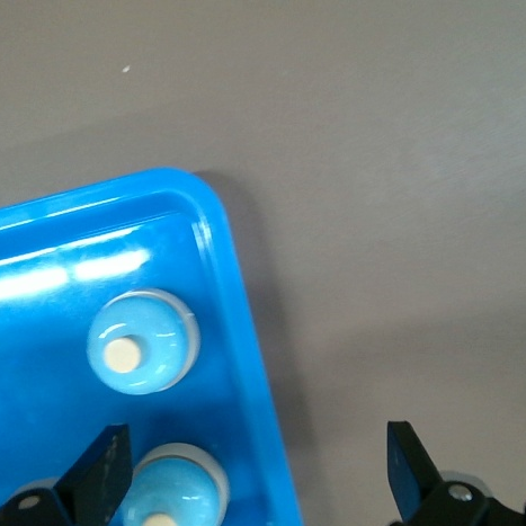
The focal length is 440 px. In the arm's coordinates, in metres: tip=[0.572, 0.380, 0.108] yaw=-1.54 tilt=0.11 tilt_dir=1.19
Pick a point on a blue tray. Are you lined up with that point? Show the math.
Blue tray: at (20, 276)
Spot straight below the gripper: (287, 353)
Gap right in the picture ~ -0.172 m
Gap up in the picture ~ 0.050 m
Picture right, in the arm's axes = (cos(yaw), sin(yaw)) = (cos(-1.54), sin(-1.54)) = (0.031, -1.000)
Picture up, in the arm's axes = (-sin(yaw), cos(yaw)) = (1.000, 0.031)
Move = gap right * picture right + gap up * picture up = -0.172 * (0.031, -1.000) + 0.050 * (1.000, 0.031) = (0.045, 0.174) m
New position = tip + move = (0.572, 0.380) + (0.045, 0.174) = (0.617, 0.554) m
Length of the move = sqrt(0.045**2 + 0.174**2) = 0.180 m
Lined up (within 0.02 m)? 0.180 >= 0.02, so no
